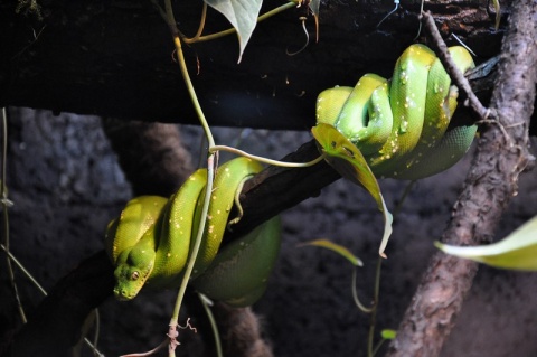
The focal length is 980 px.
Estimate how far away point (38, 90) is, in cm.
105.3
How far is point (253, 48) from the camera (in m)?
0.995
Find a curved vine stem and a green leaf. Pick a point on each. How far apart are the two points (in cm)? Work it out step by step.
Curved vine stem: at (265, 159), depth ~ 86.2 cm
Green leaf: at (352, 169), depth ~ 83.3 cm
Offset in the image plane ~ 7.5 cm
Depth offset = 86.2 - 83.3 = 2.9 cm
Straight-line distance = sqrt(offset in the image plane**2 + depth offset**2) = sqrt(7.5**2 + 2.9**2) = 8.0 cm
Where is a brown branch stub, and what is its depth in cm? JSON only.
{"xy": [453, 67], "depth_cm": 80.6}
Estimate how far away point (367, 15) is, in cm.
96.4
